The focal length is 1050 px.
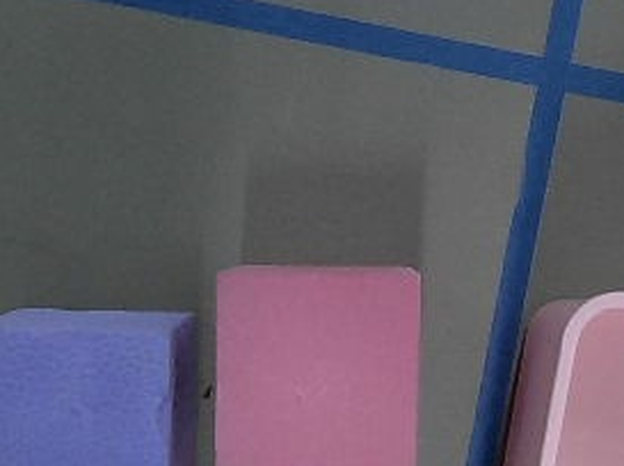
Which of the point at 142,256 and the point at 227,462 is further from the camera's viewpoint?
the point at 142,256

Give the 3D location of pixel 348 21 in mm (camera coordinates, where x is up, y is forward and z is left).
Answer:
(72, 367, -13)

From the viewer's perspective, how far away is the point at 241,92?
14.50 inches

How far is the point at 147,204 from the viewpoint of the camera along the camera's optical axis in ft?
1.22

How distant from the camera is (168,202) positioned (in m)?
0.37

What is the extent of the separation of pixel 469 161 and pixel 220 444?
0.432 feet

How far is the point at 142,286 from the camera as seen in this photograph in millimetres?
371

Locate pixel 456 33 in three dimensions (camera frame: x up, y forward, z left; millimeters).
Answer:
(69, 366, -50)

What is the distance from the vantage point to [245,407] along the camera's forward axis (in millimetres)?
311

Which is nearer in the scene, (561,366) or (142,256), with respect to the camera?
(561,366)

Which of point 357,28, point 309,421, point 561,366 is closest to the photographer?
point 561,366

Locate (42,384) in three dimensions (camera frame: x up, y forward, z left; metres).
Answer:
(-0.044, 0.313, 0.077)

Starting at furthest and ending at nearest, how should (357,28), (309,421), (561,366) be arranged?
(357,28) > (309,421) > (561,366)

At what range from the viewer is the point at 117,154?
37.0 centimetres

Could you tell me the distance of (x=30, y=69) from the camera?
0.37 meters

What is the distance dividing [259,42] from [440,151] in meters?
0.07

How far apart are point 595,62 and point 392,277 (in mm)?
117

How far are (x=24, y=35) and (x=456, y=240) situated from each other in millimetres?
160

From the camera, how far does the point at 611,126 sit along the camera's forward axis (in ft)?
1.20

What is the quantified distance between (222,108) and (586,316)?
15.7 cm

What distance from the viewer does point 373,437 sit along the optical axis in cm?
31.1

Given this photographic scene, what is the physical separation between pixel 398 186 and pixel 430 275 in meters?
0.03
